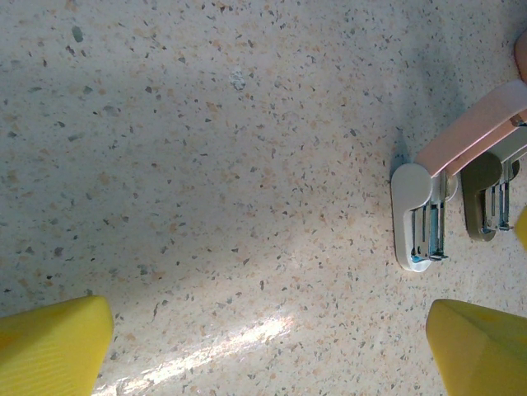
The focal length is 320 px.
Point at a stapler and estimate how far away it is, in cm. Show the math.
Position in the image: (425, 183)
Endpoints: (396, 256), (491, 92)
Size in the image = √((491 - 396)² + (256 - 92)²) = 190 px
Real size ≈ 9.7 cm
Depth = focal length × real size / size in the image = 320 × 9.7 / 190 = 16.3 cm
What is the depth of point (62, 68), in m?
0.112
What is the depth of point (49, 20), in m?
0.111
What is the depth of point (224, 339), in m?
0.140
